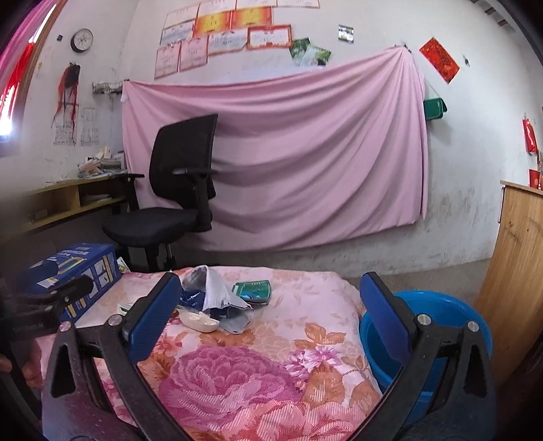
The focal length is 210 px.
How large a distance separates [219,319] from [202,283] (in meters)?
0.082

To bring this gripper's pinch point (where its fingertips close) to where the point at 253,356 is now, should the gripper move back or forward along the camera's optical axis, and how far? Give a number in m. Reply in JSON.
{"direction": "forward", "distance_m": 0.064}

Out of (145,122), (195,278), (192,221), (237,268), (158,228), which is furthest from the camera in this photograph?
(145,122)

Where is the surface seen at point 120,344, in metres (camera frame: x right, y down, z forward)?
(-0.051, 0.045, 0.048)

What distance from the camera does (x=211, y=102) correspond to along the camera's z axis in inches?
39.64

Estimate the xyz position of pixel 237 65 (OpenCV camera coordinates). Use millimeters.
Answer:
(-183, -900, 1006)

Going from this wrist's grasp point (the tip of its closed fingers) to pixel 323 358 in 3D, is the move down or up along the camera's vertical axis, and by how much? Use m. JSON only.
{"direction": "down", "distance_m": 0.122}

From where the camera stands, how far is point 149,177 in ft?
3.511

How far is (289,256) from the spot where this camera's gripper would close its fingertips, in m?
1.148

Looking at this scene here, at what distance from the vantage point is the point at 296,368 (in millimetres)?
177

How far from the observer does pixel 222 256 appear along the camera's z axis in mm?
1297

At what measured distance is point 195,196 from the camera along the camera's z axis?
31.29 inches

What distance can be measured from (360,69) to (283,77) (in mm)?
467

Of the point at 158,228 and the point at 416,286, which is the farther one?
the point at 416,286

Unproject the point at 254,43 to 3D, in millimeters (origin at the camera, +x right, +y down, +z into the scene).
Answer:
(-85, -1066, 957)

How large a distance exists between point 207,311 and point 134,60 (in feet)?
5.960

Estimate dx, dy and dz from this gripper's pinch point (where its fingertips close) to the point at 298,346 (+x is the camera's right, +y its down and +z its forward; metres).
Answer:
(0.035, 0.120, 0.082)

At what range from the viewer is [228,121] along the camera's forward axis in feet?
3.397

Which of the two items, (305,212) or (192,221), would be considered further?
(305,212)

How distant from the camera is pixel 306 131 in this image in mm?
1028

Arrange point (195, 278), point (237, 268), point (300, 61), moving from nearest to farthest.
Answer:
point (195, 278)
point (237, 268)
point (300, 61)

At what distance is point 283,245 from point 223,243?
1.137 feet

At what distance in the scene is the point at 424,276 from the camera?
1.101 m

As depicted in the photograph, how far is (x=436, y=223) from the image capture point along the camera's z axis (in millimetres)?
1085

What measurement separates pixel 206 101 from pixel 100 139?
0.879 m

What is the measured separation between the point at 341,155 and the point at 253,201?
543 millimetres

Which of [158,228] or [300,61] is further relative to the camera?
[300,61]
